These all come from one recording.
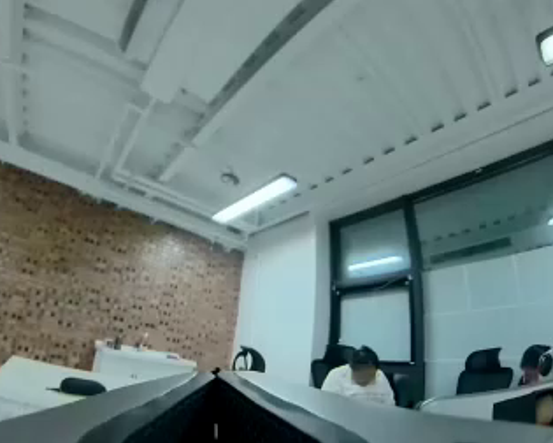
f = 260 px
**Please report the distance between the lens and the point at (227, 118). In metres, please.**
about 2.02 metres

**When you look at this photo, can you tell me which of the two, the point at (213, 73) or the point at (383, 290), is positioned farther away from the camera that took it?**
the point at (383, 290)

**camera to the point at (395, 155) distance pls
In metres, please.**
about 2.53 metres

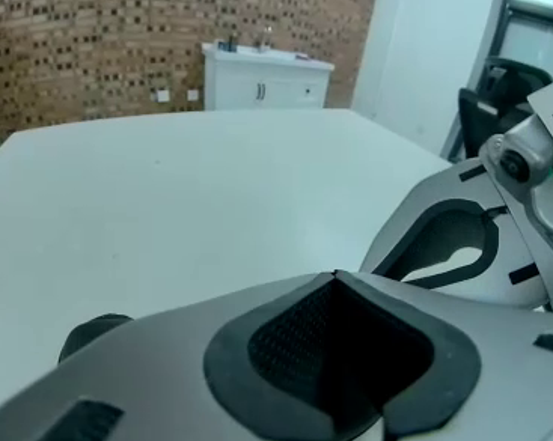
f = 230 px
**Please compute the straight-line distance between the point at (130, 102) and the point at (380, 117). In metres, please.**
about 2.35 metres

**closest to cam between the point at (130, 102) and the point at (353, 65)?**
the point at (130, 102)

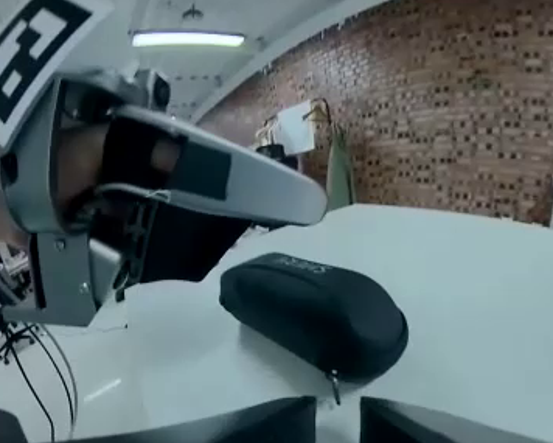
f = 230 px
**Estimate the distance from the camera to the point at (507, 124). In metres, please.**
about 1.19 metres

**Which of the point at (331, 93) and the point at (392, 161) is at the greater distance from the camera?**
the point at (331, 93)

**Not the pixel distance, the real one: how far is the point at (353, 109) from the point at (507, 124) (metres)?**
about 1.40 metres

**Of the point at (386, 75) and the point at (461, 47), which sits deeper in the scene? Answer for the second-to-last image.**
the point at (386, 75)

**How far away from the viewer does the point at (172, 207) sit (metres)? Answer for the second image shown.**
about 0.24 metres

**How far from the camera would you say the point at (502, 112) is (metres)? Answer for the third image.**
about 1.20 metres

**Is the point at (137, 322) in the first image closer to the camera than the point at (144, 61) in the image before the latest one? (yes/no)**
no

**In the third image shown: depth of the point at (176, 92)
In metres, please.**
about 4.43 metres

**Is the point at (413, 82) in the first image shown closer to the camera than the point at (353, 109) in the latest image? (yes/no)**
yes

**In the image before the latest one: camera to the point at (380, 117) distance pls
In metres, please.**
about 2.10 metres

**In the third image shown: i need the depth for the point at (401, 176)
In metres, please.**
about 2.01 metres

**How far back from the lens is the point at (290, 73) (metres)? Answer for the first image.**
about 1.85 metres

